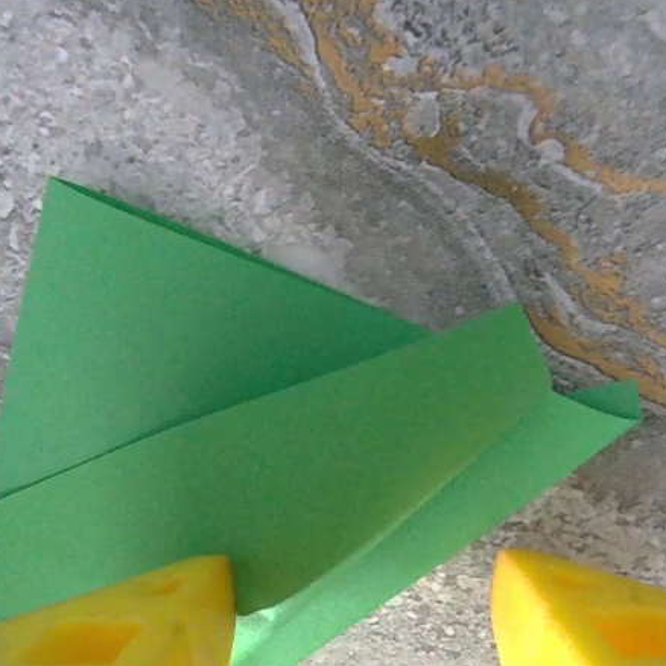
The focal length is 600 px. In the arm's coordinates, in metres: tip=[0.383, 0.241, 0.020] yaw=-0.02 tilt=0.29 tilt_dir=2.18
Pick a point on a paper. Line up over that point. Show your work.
Paper: at (204, 402)
Spot straight below the gripper: (367, 581)
Offset right in the image ≈ -0.025 m
Offset up in the image ≈ 0.029 m
Image right, in the arm's axes = (cos(yaw), sin(yaw)) = (cos(-0.02), sin(-0.02)) = (1.000, -0.020)
Image up, in the arm's axes = (-sin(yaw), cos(yaw)) = (0.020, 1.000)
Move = offset right * image right + offset up * image up = -0.025 * (1.000, -0.020) + 0.029 * (0.020, 1.000) = (-0.024, 0.030) m
Goal = tip + move = (0.383, 0.241) + (-0.024, 0.030) = (0.359, 0.271) m
Length of the move = sqrt((-0.024)^2 + 0.030^2) = 0.038 m
Lined up to begin with (within 0.02 m)? 0.038 >= 0.02, so no
